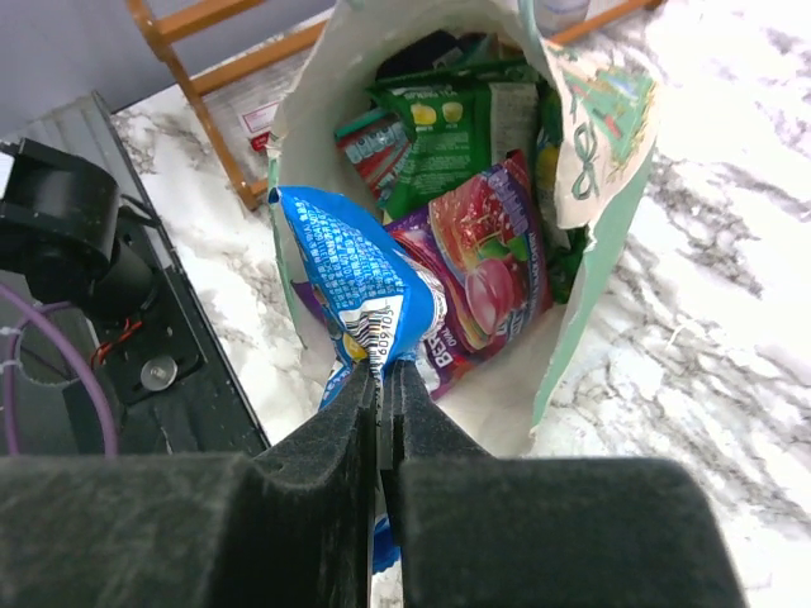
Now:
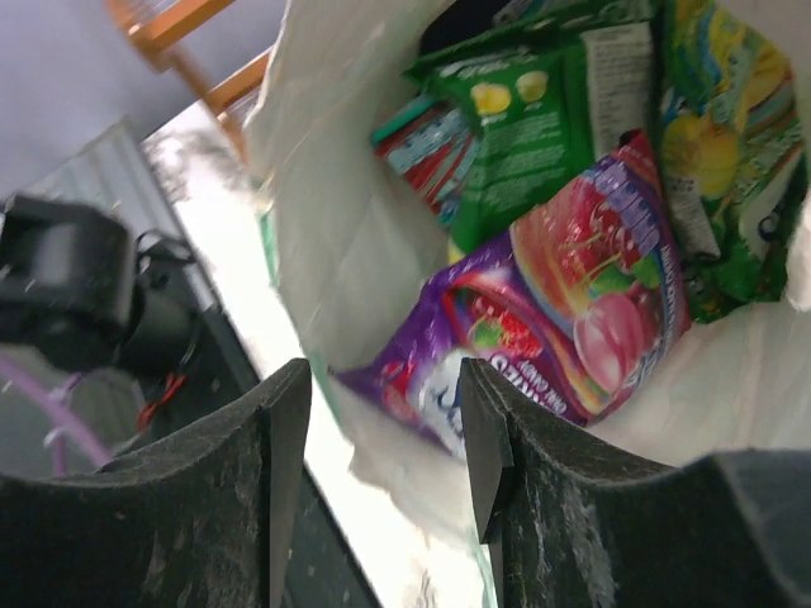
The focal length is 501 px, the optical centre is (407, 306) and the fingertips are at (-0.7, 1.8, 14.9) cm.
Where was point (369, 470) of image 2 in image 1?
[311, 364]
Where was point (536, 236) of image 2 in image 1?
[446, 211]
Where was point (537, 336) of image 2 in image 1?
[441, 282]
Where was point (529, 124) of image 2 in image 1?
[448, 137]
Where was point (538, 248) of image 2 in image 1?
[446, 219]
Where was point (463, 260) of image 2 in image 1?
[393, 222]
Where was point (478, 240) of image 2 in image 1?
[406, 209]
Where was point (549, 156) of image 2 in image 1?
[460, 162]
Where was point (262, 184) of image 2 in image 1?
[279, 138]
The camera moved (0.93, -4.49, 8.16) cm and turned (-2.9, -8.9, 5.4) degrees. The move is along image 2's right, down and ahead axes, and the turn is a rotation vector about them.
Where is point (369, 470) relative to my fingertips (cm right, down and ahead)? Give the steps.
Same point in image 1: (311, 364)
Lens distortion: small
With the camera's turn undone = (311, 364) rotated by (2.9, 8.9, -5.4) degrees = (395, 343)
Shift in y = 343 - 470 = -127 px
Pixels from centre = 343 - 306 = 37 px
Depth = (focal length · move down - pixels from centre · move ahead) / shift = (501 · (-4.49) - 37 · 8.16) / (-127) = (-2249.49 - 301.92) / (-127) = -2551.41 / (-127) = 20.1 cm
Right of the camera = (x - centre x) · depth / focal length = (369 - 407) · 20.1 / 501 = -1.5 cm
Down from the camera = (y - centre y) · depth / focal length = (470 - 306) · 20.1 / 501 = 6.6 cm
From the fingertips = (right, down, depth) - fingertips = (-1.5, 6.6, 20.1) - (-0.7, 1.8, 14.9) = (-0.8, 4.8, 5.2) cm
Between the fingers? no
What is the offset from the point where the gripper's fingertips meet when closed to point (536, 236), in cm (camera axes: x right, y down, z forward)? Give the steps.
Same point in image 1: (446, 211)
Lens distortion: small
With the camera's turn undone = (446, 211) rotated by (2.9, 8.9, -5.4) degrees = (516, 175)
Shift in y = 175 - 236 = -61 px
Pixels from centre = 175 - 306 = -131 px
Depth = (focal length · move down - pixels from centre · move ahead) / shift = (501 · (-4.49) - (-131) · 8.16) / (-61) = (-2249.49 - (-1068.96)) / (-61) = -1180.53 / (-61) = 19.4 cm
Right of the camera = (x - centre x) · depth / focal length = (536 - 407) · 19.4 / 501 = 5.0 cm
Down from the camera = (y - centre y) · depth / focal length = (236 - 306) · 19.4 / 501 = -2.7 cm
From the fingertips = (right, down, depth) - fingertips = (5.0, -2.7, 19.4) - (-0.7, 1.8, 14.9) = (5.7, -4.5, 4.5) cm
Between the fingers? no
